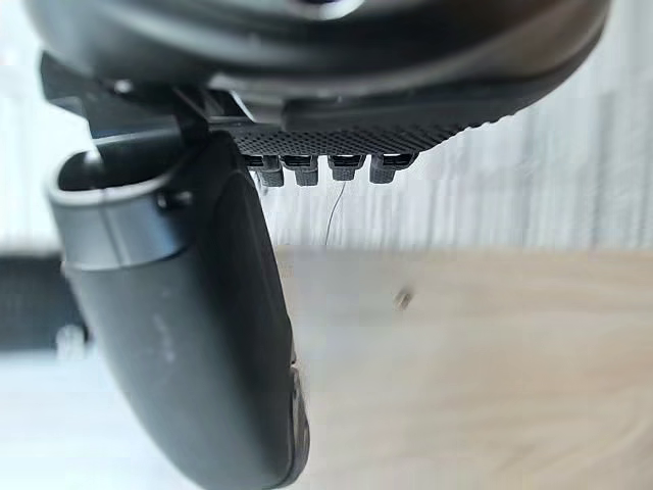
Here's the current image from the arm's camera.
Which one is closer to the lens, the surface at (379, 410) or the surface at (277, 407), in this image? The surface at (277, 407)
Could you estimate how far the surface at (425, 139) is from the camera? 7.1 centimeters
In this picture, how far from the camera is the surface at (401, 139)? 7.1 centimeters
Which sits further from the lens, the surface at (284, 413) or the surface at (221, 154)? The surface at (284, 413)
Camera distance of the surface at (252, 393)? 6.5 centimeters
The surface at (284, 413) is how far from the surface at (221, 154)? 6.2 centimeters
